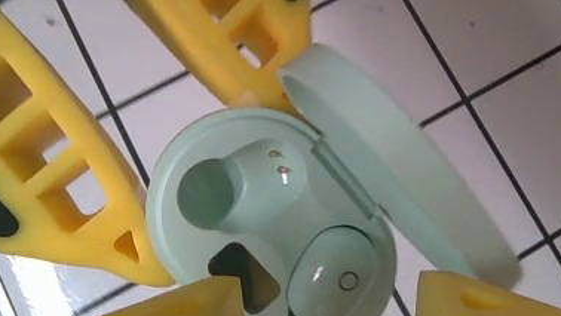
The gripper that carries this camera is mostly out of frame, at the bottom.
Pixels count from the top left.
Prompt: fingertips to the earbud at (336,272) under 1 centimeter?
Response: No.

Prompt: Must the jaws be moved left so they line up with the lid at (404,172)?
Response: No.

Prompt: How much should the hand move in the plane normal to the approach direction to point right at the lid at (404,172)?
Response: Right: 1.1 cm; up: 2.2 cm.

